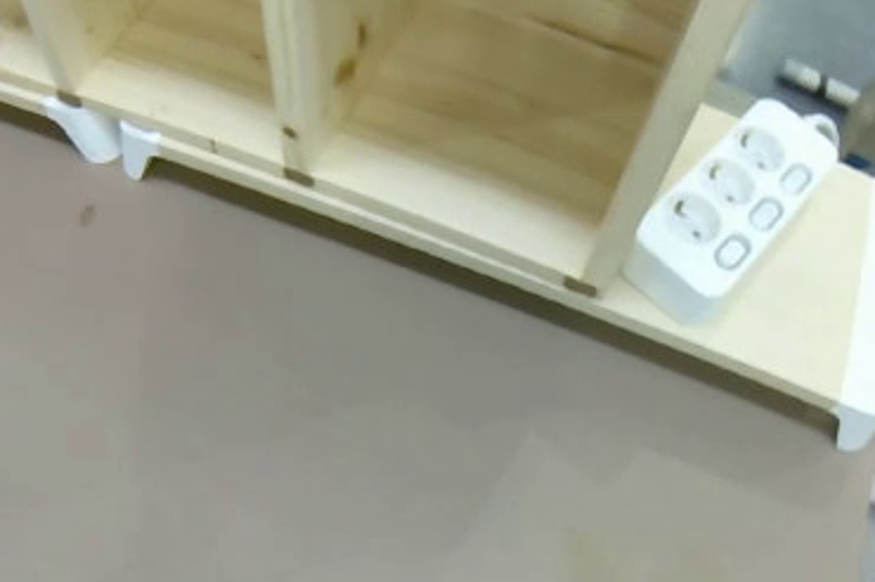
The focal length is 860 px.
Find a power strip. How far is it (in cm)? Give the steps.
Pixel: (731, 204)
Opposite edges: (691, 169), (775, 239)
Span in the image = sqrt((775 - 691)^2 + (239 - 169)^2) = 109 px
Physical span ≈ 7.2 cm
Depth = focal length * physical span / span in the image = 860 * 7.2 / 109 = 56.8 cm
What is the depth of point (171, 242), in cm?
55.5
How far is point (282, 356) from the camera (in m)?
0.539
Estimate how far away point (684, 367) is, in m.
0.580
